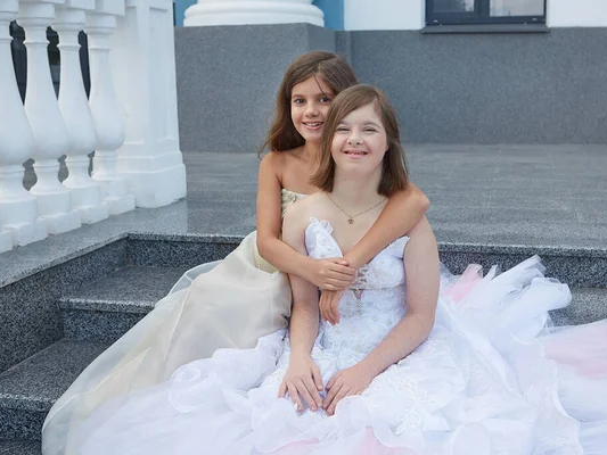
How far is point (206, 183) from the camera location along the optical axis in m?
5.15

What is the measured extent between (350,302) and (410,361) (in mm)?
239

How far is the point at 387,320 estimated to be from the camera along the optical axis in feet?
7.59

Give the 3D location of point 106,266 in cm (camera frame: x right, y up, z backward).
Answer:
(-80, -16, -341)

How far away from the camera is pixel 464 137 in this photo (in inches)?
307

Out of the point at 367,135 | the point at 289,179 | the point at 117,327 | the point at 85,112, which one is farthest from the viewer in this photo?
the point at 85,112

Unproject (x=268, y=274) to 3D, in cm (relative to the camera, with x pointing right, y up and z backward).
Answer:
(-11, -14, -255)

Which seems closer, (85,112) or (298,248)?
(298,248)

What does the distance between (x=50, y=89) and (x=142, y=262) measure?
0.80 metres

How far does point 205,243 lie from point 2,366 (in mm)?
954

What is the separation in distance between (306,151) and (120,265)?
1260 mm

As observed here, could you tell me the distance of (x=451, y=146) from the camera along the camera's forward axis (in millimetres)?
7604

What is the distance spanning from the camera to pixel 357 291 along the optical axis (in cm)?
232

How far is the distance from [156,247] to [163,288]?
14.8 inches

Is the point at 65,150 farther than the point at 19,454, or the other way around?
the point at 65,150

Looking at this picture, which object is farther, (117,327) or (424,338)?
(117,327)

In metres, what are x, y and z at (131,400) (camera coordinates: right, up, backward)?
(-0.45, -0.46, -2.22)

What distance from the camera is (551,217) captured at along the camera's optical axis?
3.80 meters

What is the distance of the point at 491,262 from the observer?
3.24m

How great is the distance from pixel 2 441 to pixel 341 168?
1442mm

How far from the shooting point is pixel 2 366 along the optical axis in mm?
2843

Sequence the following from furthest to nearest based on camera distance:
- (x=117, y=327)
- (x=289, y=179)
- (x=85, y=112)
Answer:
(x=85, y=112), (x=117, y=327), (x=289, y=179)

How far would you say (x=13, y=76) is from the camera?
3194mm
